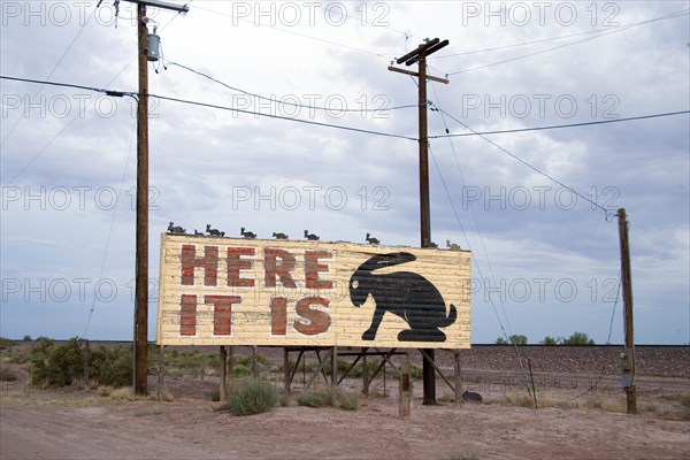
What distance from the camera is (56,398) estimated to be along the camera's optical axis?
23172 millimetres

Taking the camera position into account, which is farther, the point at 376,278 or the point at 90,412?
the point at 376,278

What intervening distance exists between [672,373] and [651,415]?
23892 mm

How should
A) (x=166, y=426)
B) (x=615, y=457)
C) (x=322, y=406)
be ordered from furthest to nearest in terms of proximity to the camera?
1. (x=322, y=406)
2. (x=166, y=426)
3. (x=615, y=457)

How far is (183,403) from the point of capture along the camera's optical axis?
21203mm

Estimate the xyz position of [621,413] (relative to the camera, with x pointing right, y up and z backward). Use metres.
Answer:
(8.27, -5.48, -20.97)

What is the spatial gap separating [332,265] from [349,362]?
86.9 feet

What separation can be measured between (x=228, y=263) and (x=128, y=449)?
9.04 meters

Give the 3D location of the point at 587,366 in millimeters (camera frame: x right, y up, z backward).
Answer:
(15959, -8984, -46250)

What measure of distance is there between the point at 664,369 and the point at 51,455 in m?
39.3

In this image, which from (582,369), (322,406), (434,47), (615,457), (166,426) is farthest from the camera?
(582,369)

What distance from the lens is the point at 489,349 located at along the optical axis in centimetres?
6103

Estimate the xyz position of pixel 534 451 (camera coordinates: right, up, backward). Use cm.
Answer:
(374, -438, -1387)

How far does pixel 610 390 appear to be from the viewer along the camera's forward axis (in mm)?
32625

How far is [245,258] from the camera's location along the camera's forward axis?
71.7 feet

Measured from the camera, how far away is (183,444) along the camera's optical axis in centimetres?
1403

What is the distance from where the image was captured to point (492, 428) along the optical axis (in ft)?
55.2

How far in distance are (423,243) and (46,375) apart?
16138 millimetres

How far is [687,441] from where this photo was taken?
15133mm

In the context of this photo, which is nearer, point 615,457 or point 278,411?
point 615,457

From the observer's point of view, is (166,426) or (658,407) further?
(658,407)

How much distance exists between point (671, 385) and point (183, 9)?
28161 mm

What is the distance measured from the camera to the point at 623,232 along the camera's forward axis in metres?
21.0
